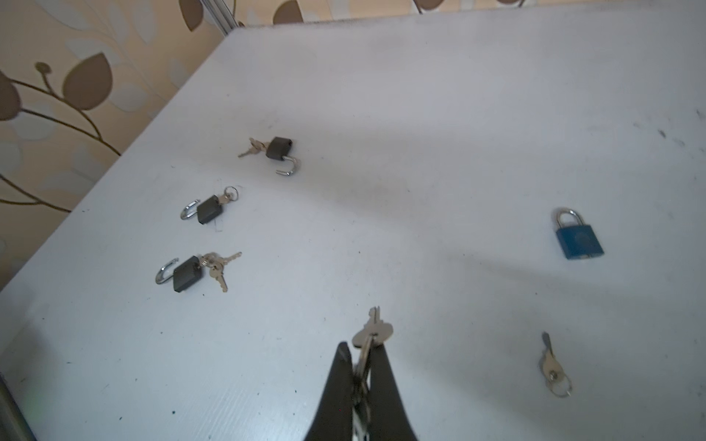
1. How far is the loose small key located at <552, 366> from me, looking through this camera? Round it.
7 inches.
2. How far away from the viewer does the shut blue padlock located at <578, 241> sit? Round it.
8 inches.
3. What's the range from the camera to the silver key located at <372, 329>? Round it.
4 inches.
